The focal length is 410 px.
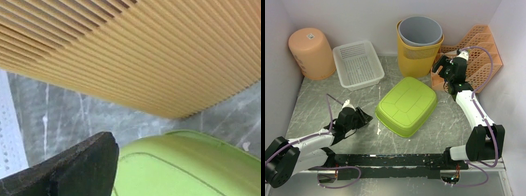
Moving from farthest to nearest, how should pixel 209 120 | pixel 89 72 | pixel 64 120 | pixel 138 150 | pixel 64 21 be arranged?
pixel 64 120 > pixel 209 120 > pixel 138 150 > pixel 89 72 > pixel 64 21

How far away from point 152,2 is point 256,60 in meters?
0.150

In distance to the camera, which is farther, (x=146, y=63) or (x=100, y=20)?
(x=146, y=63)

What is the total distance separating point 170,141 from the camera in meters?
0.349

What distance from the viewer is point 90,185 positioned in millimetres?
129

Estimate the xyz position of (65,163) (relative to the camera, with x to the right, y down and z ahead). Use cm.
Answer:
(-1.7, 1.8, 11.7)

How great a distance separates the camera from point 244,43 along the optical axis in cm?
31.8

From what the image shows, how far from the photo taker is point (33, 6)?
22.3cm

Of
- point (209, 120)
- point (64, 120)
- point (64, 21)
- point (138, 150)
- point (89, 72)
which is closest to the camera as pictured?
point (64, 21)

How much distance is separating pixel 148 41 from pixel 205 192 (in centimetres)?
12.2

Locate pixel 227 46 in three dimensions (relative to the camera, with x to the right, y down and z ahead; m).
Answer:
(0.077, -0.040, 0.314)

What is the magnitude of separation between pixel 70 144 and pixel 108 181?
0.375m

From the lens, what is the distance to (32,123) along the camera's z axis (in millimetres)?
563

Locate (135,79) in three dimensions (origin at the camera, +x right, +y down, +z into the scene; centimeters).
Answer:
(0.5, -1.4, 32.2)

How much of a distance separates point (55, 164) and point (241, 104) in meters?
0.307

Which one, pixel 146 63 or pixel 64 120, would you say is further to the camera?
pixel 64 120

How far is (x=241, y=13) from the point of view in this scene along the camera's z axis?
0.285 metres

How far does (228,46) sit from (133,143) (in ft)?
0.393

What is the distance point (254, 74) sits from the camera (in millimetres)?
370

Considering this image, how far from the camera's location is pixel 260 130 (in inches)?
14.73

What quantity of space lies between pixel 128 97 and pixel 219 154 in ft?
0.300

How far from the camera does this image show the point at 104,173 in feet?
0.464

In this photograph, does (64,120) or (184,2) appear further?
(64,120)
